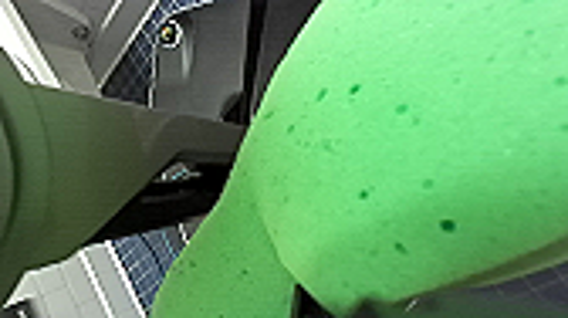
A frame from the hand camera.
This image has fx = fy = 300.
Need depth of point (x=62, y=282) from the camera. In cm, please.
90.3 cm.

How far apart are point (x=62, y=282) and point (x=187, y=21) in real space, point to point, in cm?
87.4 cm.

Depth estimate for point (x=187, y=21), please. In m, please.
0.563 m.

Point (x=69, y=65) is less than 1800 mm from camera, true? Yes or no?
Yes.

